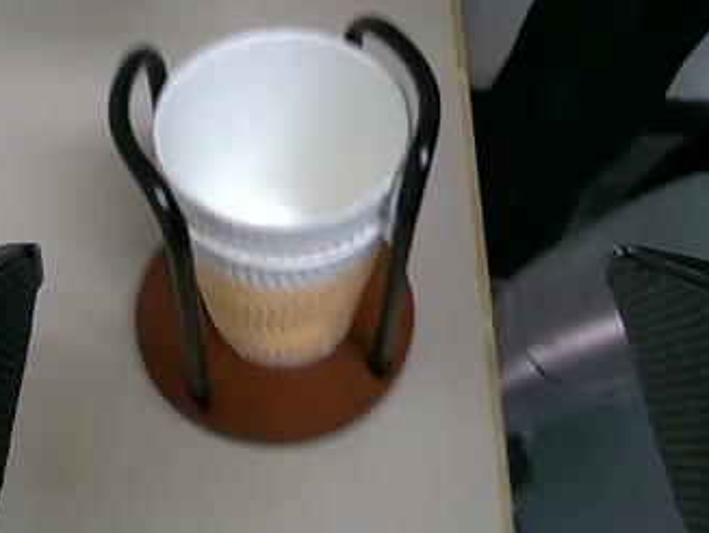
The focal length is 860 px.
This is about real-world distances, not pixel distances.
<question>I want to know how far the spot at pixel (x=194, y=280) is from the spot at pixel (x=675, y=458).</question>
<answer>169 millimetres</answer>
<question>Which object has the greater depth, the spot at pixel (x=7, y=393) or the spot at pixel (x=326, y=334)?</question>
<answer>the spot at pixel (x=326, y=334)</answer>
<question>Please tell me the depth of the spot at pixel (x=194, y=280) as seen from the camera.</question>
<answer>245 millimetres</answer>
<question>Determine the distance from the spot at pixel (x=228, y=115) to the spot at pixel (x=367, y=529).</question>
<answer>147 millimetres</answer>
